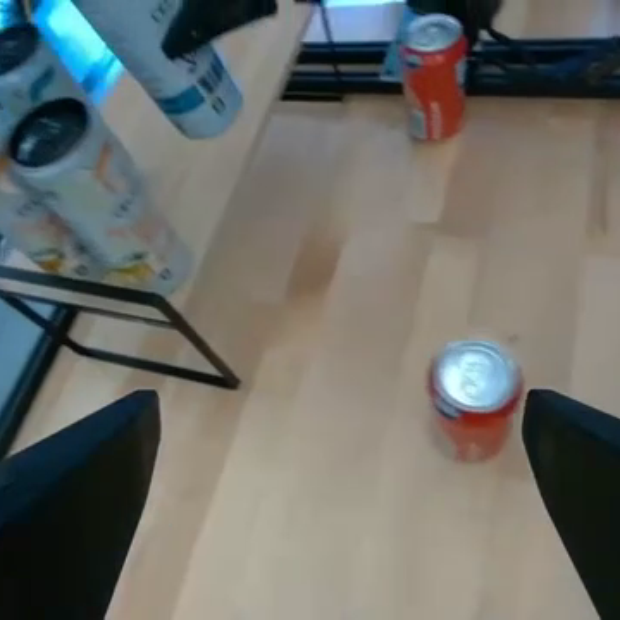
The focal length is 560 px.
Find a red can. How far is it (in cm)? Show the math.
Pixel: (434, 50)
Endpoints: (403, 77), (462, 77)
Size in pixels = 462 - 403 = 59 px
Real size: about 6.0 cm
Distance = focal length * real size / size in pixels = 560 * 6.0 / 59 = 56.9 cm
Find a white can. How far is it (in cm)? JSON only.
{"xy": [188, 85], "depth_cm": 36.9}
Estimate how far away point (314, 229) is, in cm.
62.2
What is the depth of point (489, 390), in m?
0.371
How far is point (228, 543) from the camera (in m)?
0.487
